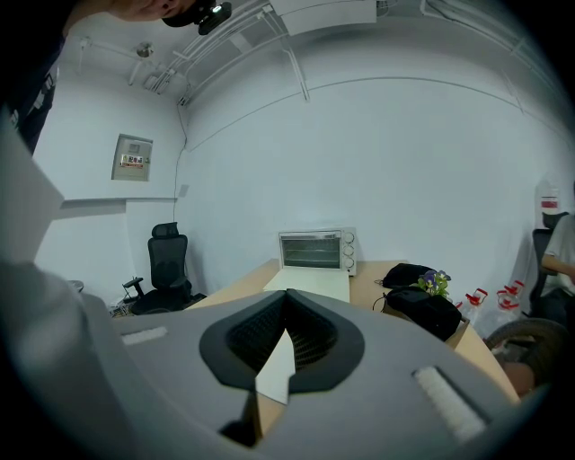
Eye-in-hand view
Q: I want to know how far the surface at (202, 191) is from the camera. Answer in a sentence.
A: The distance from the camera to the surface at (202, 191) is 139.5 centimeters.
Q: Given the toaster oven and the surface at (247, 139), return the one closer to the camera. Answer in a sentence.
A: In the depth comparison of the toaster oven and the surface at (247, 139), the closer one is the toaster oven.
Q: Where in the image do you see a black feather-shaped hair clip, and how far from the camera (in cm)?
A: No black feather-shaped hair clip in view, so I can't say.
